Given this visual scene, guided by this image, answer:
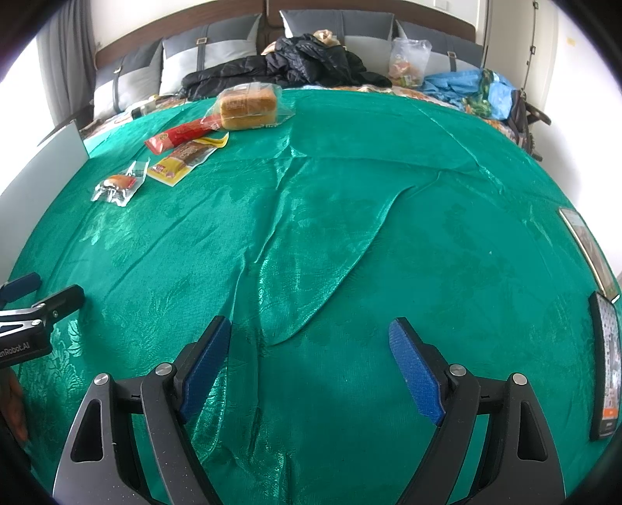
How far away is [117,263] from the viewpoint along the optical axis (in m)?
0.146

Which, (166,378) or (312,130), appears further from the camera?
(312,130)

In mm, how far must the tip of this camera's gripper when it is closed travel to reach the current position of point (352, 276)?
37

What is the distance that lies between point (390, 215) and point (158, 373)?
172 millimetres

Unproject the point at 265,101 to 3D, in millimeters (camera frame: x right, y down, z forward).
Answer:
(-53, -196, 252)

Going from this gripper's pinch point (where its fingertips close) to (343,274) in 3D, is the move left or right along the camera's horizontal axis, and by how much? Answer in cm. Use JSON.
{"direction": "right", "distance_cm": 2.0}

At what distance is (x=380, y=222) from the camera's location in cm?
16.7

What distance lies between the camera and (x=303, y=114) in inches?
12.35

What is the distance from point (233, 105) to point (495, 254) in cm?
32.3

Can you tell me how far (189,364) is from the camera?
2.82 inches

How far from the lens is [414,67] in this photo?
0.809 m

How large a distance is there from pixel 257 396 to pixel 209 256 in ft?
0.310

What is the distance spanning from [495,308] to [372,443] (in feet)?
0.373

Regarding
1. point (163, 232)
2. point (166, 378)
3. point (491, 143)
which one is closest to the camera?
point (166, 378)

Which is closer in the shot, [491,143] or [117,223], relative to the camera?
[117,223]

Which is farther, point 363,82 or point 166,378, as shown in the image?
point 363,82

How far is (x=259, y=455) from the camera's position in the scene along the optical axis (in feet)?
0.262

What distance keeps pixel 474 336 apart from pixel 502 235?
11.0 cm

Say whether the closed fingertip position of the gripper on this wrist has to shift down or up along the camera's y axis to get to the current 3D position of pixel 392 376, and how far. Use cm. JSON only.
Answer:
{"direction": "down", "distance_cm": 2.2}

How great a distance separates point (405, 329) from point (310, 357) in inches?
1.86

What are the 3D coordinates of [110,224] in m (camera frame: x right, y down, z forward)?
(-0.194, -0.033, 0.176)

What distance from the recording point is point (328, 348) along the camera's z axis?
11.4 centimetres

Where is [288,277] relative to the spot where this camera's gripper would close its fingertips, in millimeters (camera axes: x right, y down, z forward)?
(-12, -25, 10)

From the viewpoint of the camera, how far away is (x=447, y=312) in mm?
122

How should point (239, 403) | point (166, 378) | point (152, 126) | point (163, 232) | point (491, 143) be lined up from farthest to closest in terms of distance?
point (152, 126), point (491, 143), point (163, 232), point (239, 403), point (166, 378)

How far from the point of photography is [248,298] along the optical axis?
131 millimetres

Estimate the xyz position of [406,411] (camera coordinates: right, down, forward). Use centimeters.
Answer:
(4.7, 7.4, 9.1)
